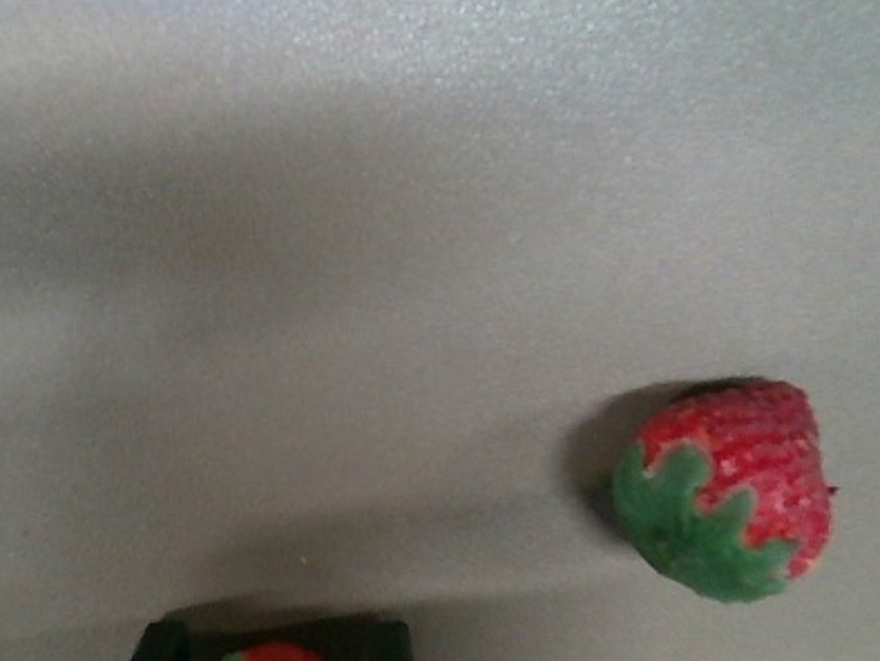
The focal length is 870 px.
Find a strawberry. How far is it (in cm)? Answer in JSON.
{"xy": [722, 492], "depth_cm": 12.3}
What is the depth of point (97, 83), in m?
0.128
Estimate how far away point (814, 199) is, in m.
0.135
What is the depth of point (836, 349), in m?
0.142
